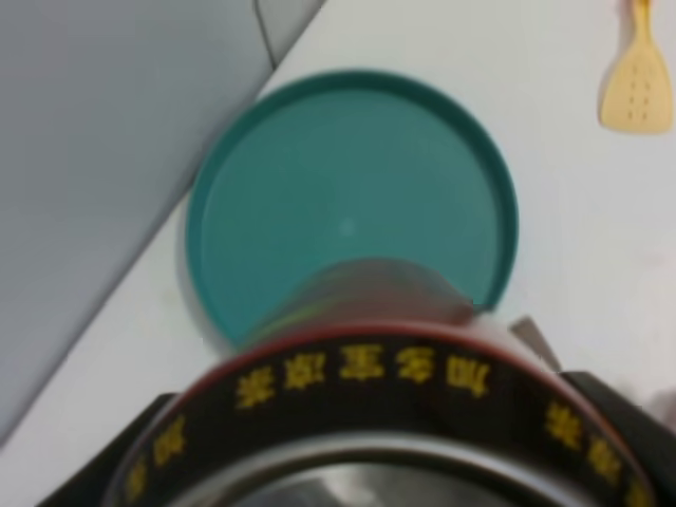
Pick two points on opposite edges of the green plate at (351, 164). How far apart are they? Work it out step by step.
Physical span: about 21.6 cm
Opposite edges: (187, 224), (508, 176)
Apparent span = sqrt((508 - 187)^2 + (224 - 176)^2) = 325 px
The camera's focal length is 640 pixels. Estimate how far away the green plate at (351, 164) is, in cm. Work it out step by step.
Distance = focal length * physical span / apparent span = 640 * 21.6 / 325 = 42.5 cm
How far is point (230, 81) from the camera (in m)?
0.437
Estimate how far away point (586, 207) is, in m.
0.435
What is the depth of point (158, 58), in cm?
35.2
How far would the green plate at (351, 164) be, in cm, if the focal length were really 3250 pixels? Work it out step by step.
Distance = focal length * physical span / apparent span = 3250 * 21.6 / 325 = 216.0 cm
